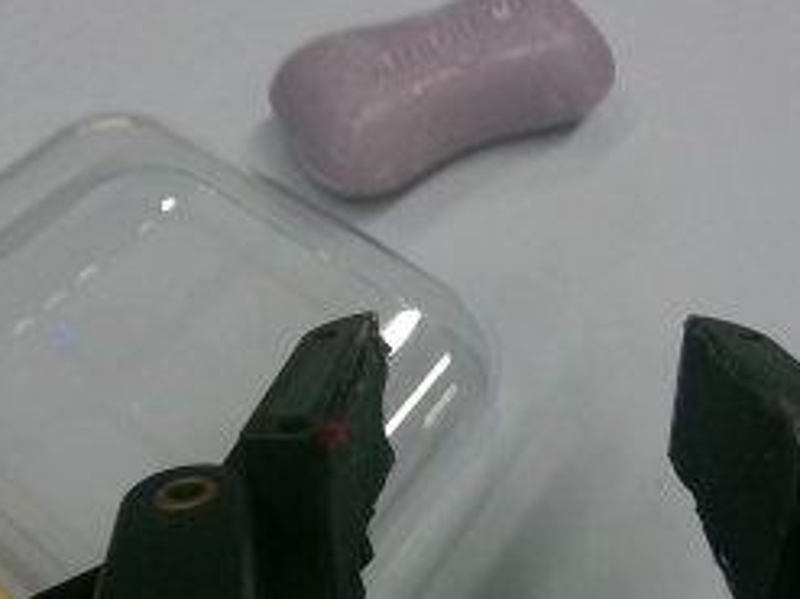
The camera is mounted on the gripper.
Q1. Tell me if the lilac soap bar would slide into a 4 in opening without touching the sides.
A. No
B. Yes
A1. B

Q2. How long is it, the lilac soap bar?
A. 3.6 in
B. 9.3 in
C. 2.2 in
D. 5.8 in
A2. A

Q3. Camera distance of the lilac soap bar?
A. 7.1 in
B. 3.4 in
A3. A

